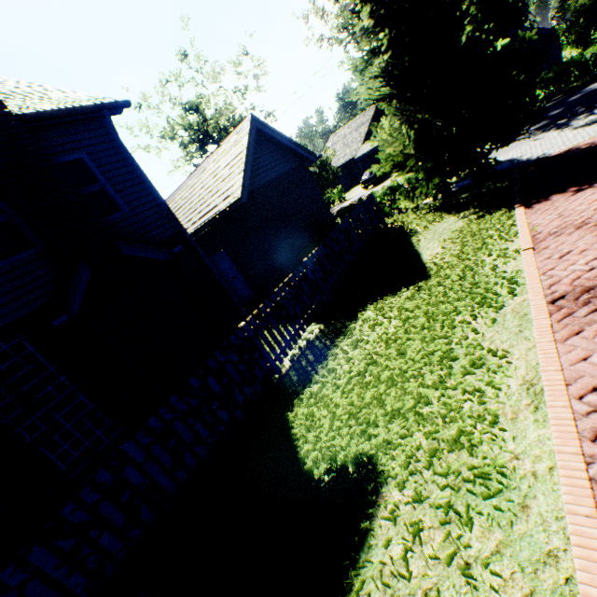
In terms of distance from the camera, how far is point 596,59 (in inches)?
787

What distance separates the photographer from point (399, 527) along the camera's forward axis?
2666mm

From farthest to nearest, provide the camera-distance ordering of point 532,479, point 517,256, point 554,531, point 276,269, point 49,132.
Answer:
point 276,269, point 49,132, point 517,256, point 532,479, point 554,531

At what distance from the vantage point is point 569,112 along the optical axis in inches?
617

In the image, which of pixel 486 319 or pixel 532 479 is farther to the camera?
pixel 486 319

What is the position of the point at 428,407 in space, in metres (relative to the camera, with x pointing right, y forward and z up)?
(1.59, 3.64, -1.32)

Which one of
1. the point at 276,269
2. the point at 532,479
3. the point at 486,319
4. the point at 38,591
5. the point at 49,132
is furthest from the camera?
the point at 276,269

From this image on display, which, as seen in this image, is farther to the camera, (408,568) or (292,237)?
(292,237)

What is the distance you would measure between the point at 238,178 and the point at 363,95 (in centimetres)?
561

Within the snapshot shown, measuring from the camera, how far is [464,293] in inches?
213

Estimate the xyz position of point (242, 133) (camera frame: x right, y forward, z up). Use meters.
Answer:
(-2.08, 10.99, 6.06)

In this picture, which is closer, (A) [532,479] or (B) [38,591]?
(A) [532,479]

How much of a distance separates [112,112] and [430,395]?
31.7ft

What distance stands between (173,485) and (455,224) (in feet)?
32.9

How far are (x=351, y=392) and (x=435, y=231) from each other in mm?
7325

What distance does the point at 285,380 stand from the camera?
18.9ft

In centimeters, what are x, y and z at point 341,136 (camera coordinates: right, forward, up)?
(635, 4369, 2369)

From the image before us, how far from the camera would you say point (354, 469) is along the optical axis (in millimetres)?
3402

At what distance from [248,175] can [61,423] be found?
335 inches

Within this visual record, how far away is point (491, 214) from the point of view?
8.95 m

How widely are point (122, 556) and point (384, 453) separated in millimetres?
3530

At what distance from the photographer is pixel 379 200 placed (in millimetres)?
17000

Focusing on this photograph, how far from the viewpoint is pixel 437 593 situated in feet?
7.24
